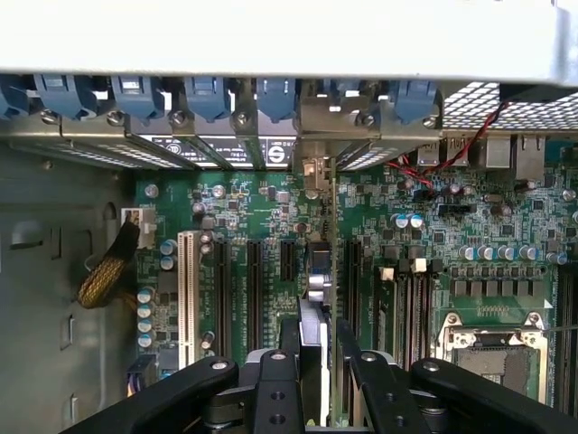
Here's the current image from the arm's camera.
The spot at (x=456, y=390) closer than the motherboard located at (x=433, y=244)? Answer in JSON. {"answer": true}
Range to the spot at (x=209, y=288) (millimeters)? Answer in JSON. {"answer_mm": 225}
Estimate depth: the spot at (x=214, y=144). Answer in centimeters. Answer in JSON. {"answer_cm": 13.5}
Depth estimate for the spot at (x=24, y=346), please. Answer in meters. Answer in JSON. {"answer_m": 0.137}
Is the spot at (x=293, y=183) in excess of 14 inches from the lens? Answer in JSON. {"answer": false}
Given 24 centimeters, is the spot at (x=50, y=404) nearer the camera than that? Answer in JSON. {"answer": true}
